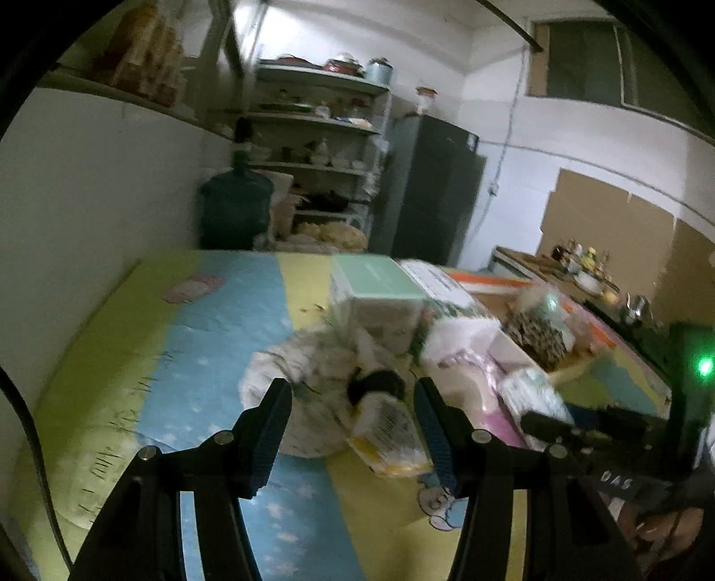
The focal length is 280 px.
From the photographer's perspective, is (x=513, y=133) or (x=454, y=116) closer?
(x=513, y=133)

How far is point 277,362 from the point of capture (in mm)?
190

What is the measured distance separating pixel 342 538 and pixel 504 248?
1504 millimetres

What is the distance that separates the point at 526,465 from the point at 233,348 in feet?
0.747

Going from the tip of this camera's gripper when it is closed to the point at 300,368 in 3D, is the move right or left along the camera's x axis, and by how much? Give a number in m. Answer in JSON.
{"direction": "left", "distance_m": 0.040}

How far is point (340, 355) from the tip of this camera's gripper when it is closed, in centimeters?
8.6

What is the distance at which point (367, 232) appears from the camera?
7.686 feet

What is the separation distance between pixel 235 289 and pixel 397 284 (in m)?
0.198

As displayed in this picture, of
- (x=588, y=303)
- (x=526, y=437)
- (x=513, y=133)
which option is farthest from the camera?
(x=513, y=133)

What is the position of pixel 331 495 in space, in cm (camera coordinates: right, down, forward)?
(-1.4, 10.7, 13.3)

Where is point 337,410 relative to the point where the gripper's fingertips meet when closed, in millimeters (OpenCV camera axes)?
(-12, 30, 43)

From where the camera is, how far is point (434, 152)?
1.680 meters

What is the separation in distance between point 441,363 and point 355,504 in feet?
0.516

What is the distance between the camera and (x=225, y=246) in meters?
0.879

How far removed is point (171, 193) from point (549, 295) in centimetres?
77.9

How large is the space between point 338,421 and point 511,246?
2066mm

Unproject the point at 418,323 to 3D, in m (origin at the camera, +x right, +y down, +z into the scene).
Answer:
(0.056, 0.011, 0.239)

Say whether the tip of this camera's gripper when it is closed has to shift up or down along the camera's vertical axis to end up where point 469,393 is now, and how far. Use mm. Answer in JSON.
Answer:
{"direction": "down", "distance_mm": 20}

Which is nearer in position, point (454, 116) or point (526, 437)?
point (526, 437)

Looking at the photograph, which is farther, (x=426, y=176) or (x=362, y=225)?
(x=362, y=225)

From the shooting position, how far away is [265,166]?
5.517 ft

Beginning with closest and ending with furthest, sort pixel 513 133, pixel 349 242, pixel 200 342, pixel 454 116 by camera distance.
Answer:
pixel 200 342 < pixel 349 242 < pixel 513 133 < pixel 454 116

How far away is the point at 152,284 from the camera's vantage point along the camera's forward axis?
0.289 meters

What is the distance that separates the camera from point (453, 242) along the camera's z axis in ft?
7.269

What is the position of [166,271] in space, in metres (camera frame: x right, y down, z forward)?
(-0.274, -0.059, 0.326)

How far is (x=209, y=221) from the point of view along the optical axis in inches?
32.26

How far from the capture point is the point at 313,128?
1741 mm
